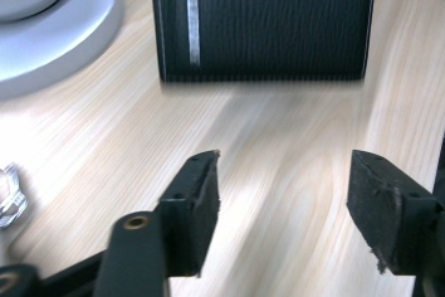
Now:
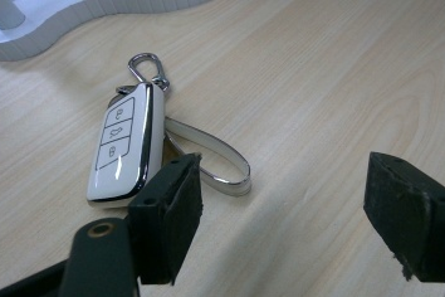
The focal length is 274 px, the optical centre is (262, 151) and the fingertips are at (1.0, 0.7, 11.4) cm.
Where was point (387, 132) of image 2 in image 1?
[301, 209]
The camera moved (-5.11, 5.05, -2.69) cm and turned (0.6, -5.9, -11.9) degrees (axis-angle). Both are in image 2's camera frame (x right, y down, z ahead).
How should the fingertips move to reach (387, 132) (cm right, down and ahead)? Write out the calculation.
In image 1: (301, 209)
Lens distortion: small
Without the rotation = (301, 209) rotated by (-0.6, 5.9, 11.9) degrees = (317, 223)
Parallax in y = 223 − 132 = 91 px
Pixels from centre = 223 − 151 = 72 px
Depth = (focal length × move down − pixels from centre × move ahead) ÷ parallax = (274 × 5.05 − 72 × (-2.69)) ÷ 91 = (1383.7 − (-193.68)) ÷ 91 = 1577.38 ÷ 91 = 17.3 cm
Right of the camera = (x − centre x) × depth ÷ focal length = (387 − 262) × 17.3 ÷ 274 = 7.9 cm
Down from the camera = (y − centre y) × depth ÷ focal length = (132 − 151) × 17.3 ÷ 274 = -1.2 cm
From the fingertips = (right, down, depth) − fingertips = (7.9, -1.2, 17.3) − (1.0, 0.7, 11.4) = (6.9, -1.9, 5.9) cm
If I closed now, would that point be between the fingertips? no
